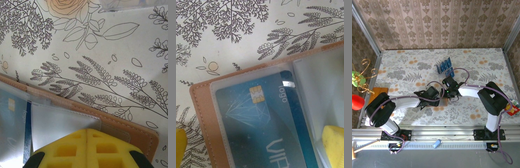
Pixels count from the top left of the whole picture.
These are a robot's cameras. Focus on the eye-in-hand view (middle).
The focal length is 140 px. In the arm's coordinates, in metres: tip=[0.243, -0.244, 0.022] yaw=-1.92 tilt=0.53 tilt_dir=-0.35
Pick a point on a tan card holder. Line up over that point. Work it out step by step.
Tan card holder: at (201, 116)
Where the gripper would land: (253, 134)
Error right in the image ≈ -0.039 m
Error up in the image ≈ 0.011 m
Image right, in the arm's axes = (cos(yaw), sin(yaw)) = (cos(-1.92), sin(-1.92)) = (-0.342, -0.940)
Image up, in the arm's axes = (-sin(yaw), cos(yaw)) = (0.940, -0.342)
Move = error right × image right + error up × image up = -0.039 × (-0.342, -0.940) + 0.011 × (0.940, -0.342) = (0.024, 0.033) m
Target = tip + move = (0.243, -0.244) + (0.024, 0.033) = (0.267, -0.211) m
Length of the move = √(0.024² + 0.033²) = 0.041 m
Lined up already (within 0.02 m)? 0.041 ≥ 0.02, so no
